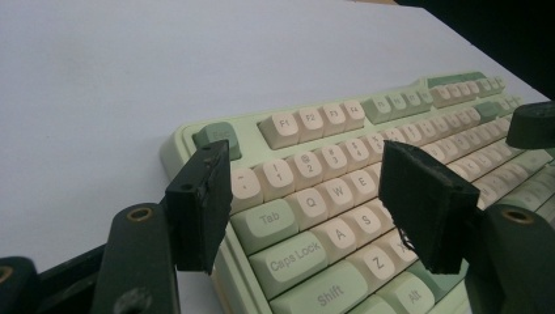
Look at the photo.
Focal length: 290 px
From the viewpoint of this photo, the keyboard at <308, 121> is 164mm away.
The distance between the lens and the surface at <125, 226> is 64mm.
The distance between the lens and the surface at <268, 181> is 132mm.
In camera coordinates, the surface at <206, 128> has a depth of 134mm.
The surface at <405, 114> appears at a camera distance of 215mm.
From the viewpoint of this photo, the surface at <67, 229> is 126mm away.
